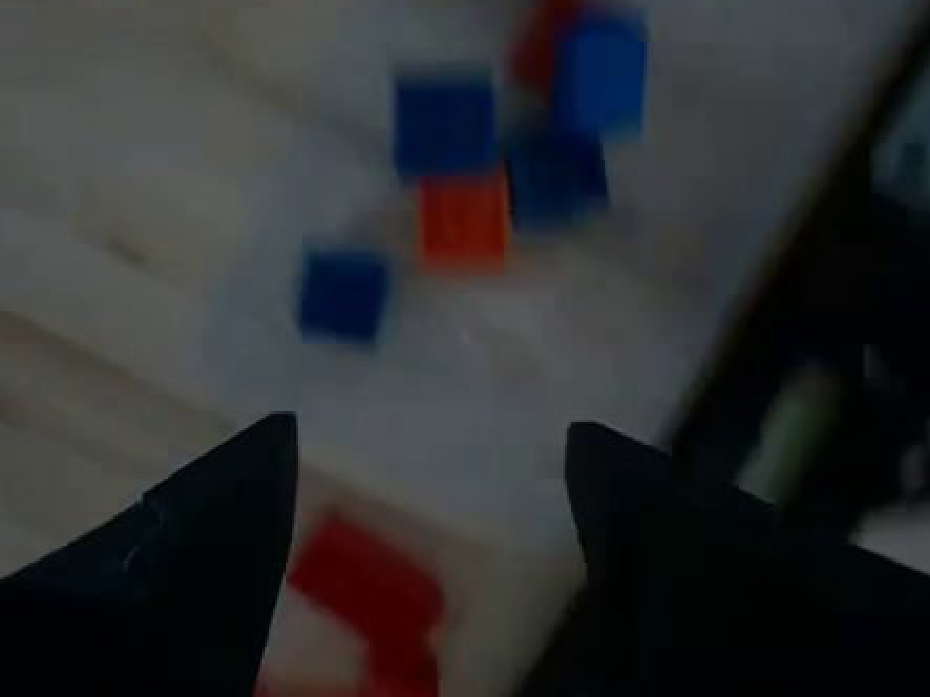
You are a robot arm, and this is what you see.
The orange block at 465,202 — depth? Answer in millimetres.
243mm
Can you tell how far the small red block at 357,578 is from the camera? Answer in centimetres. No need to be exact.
29cm
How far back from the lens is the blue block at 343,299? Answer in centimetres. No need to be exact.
26cm
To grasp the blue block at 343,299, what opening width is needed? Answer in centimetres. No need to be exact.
3cm
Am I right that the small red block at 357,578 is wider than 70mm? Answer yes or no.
no
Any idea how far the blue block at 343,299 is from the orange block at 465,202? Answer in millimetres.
57mm
